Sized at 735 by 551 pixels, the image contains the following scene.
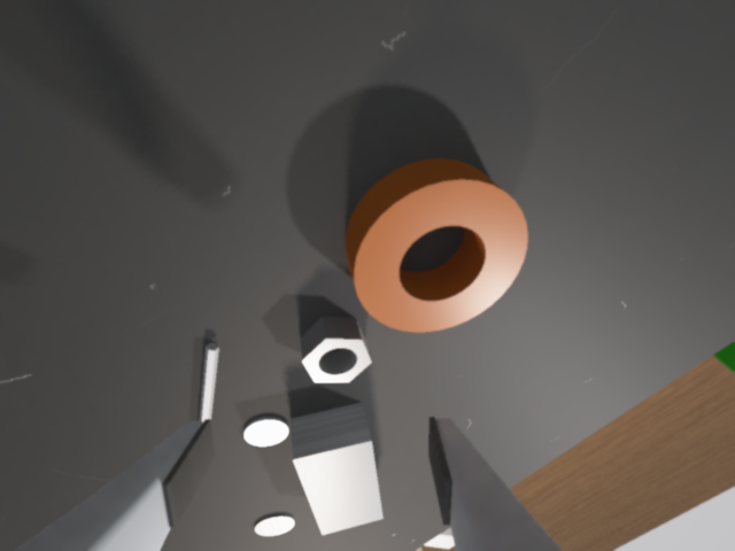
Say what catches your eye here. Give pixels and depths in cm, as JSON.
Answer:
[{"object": "nut", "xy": [339, 359], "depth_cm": 17.5}, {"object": "coin", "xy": [265, 431], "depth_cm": 19.9}, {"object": "block", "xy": [337, 467], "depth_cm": 19.5}]

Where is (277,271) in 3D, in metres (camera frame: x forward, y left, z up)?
(0.147, 0.034, 0.002)

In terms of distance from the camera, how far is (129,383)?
0.165 metres

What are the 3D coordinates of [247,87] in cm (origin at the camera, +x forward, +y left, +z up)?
(11.0, 3.4, 5.3)

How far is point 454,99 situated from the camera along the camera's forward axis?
0.406 ft

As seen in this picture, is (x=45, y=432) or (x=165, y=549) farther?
(x=165, y=549)

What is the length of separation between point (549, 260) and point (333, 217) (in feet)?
0.326

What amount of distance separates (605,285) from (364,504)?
0.176m

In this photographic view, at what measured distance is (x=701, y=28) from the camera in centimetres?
12.7

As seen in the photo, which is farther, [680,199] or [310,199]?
[680,199]

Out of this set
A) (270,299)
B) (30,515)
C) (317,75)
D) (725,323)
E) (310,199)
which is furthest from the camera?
(725,323)

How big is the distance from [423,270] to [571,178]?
0.218ft

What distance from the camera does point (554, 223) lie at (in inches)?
6.35

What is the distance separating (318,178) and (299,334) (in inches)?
2.77

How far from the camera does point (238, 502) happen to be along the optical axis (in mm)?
237

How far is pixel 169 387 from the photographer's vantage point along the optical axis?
17.0cm

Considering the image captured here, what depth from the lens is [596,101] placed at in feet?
0.440

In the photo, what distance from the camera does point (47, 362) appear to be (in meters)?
0.150
